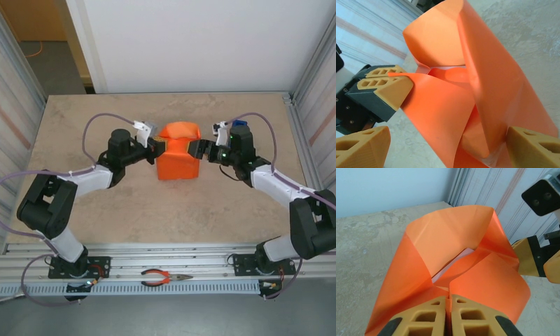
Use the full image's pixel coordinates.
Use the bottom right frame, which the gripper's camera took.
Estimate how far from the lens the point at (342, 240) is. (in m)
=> around 0.322 meters
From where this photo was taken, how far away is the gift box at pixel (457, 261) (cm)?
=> around 16.1 centimeters
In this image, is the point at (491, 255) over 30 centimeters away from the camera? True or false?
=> false
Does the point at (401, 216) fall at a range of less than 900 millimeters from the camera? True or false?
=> true
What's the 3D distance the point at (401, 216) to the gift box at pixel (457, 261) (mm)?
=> around 388 millimeters
